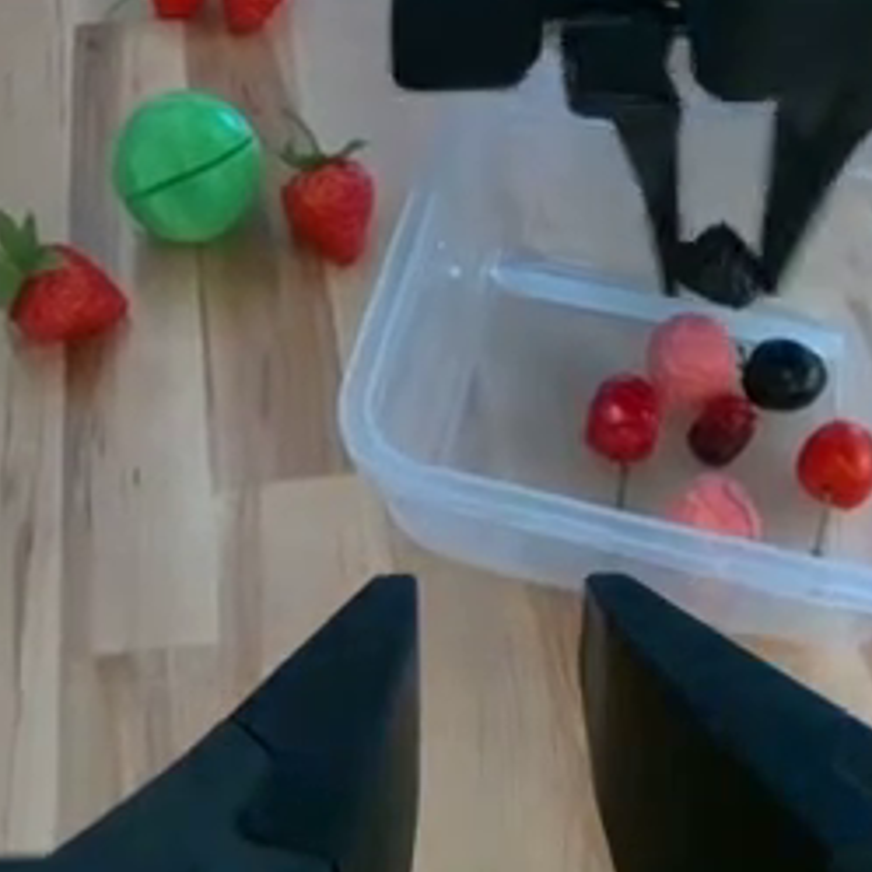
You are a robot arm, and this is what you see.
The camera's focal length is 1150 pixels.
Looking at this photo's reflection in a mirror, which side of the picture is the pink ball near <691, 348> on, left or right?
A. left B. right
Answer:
A. left
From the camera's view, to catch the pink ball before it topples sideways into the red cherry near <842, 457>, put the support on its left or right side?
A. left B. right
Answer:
B. right
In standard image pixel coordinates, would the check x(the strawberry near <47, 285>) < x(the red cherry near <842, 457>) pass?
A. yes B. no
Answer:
A. yes
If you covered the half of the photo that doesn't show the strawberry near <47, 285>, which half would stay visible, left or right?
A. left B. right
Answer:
A. left
